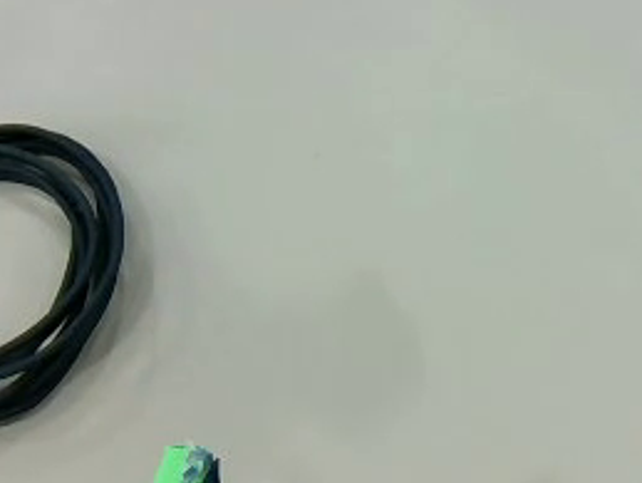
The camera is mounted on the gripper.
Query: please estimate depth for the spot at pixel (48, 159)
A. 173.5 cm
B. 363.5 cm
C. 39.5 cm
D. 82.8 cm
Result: C
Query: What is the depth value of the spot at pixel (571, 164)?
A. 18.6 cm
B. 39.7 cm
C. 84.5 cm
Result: B
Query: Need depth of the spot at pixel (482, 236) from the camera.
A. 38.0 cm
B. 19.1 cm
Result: A
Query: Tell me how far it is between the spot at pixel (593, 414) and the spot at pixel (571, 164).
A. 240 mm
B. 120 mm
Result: B
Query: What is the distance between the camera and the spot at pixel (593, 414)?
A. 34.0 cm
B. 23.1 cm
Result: A
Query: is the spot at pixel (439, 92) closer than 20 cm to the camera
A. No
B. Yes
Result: A
